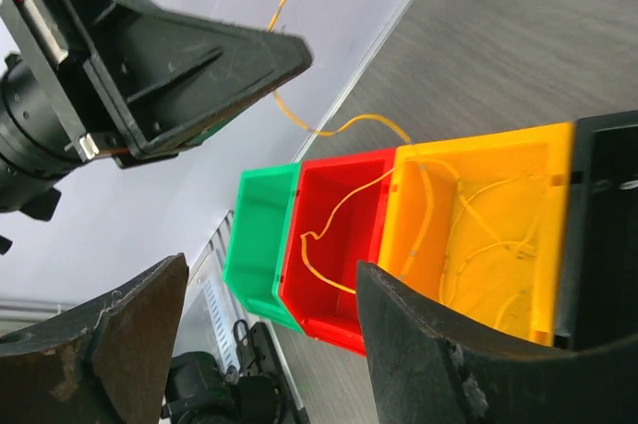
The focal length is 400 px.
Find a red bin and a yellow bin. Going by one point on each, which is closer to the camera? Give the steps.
Red bin: at (328, 248), depth: about 42.9 cm
Yellow bin: at (484, 221), depth: about 32.5 cm
Comparison: 32.5 < 42.9
Closer to the camera: yellow bin
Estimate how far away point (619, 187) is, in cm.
23.3
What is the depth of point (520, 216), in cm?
30.3
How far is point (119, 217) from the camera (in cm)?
62.3
